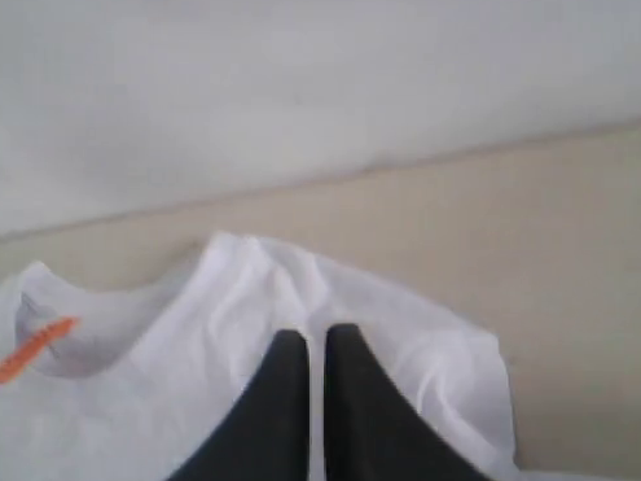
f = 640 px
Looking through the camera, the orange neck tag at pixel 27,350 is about 0.370 metres away.
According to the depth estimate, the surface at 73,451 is 0.321 metres from the camera.
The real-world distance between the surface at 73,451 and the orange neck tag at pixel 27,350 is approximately 0.079 metres.
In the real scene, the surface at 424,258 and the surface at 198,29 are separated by 0.141 metres, point to point.
